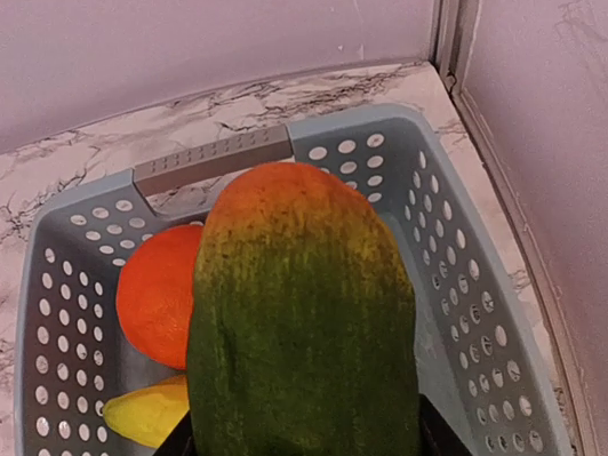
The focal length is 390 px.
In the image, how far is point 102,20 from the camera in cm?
27.3

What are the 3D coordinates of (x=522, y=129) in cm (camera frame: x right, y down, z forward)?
(16.8, -7.4, 26.4)

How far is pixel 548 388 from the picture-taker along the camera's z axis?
11.2cm

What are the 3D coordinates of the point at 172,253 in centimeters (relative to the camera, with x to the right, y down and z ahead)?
(-5.9, 1.1, 17.0)

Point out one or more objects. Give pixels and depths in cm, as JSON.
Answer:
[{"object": "banana", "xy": [146, 409], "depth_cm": 14.4}, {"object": "orange", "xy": [158, 295], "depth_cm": 16.1}, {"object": "green-and-orange fruit", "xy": [301, 329], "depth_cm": 7.1}]

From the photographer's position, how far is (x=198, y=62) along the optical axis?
328mm

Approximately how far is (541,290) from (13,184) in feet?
1.502

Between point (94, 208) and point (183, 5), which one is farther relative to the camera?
point (183, 5)

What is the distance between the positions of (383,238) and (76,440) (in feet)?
0.571

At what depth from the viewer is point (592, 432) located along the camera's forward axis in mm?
189

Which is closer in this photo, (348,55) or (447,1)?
(447,1)

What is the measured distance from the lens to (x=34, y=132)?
35.2 cm

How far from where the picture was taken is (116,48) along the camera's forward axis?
0.984 ft

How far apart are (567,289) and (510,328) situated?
0.145 m

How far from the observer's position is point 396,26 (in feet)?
1.052

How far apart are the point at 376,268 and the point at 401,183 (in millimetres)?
141

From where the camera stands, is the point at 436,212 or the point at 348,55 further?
the point at 348,55

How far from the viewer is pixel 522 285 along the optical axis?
217 millimetres
